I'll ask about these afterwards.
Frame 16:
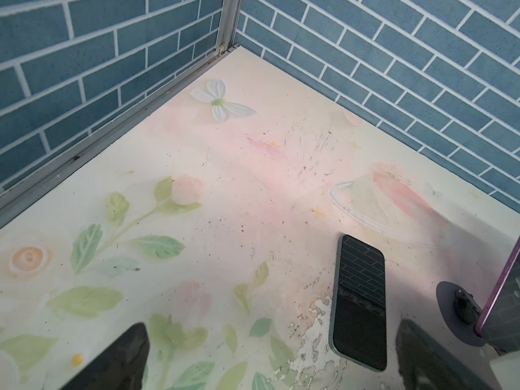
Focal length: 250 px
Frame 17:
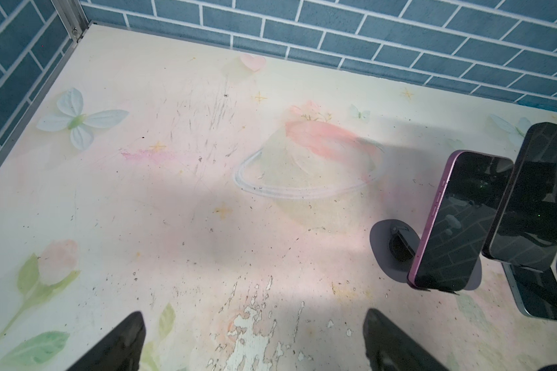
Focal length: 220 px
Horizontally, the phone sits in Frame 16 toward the right.
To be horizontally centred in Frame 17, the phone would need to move left.
